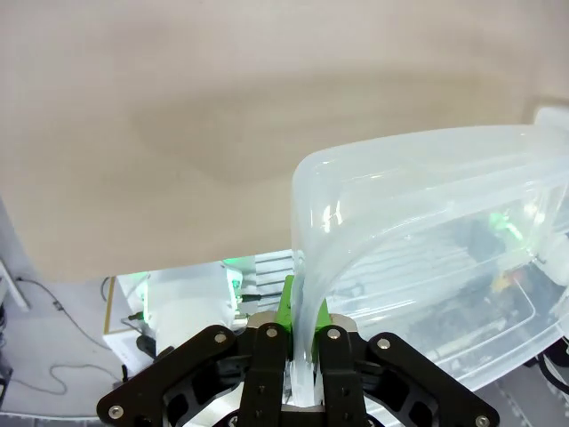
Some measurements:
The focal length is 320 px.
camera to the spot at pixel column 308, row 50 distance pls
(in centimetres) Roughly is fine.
26 cm

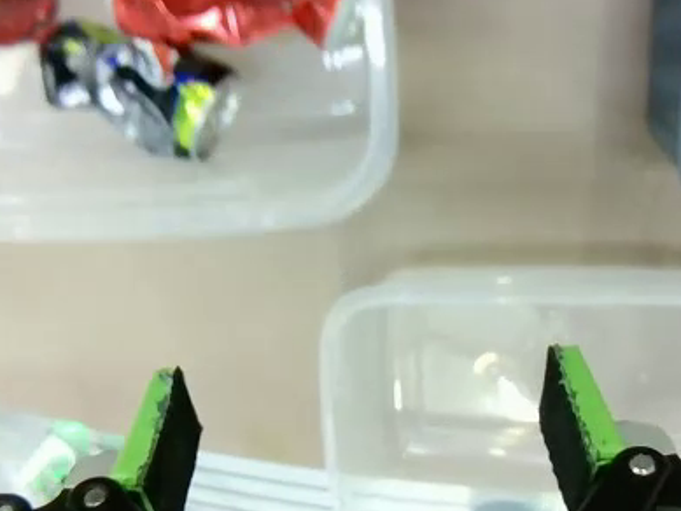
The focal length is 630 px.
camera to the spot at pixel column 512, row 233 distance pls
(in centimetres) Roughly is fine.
43 cm

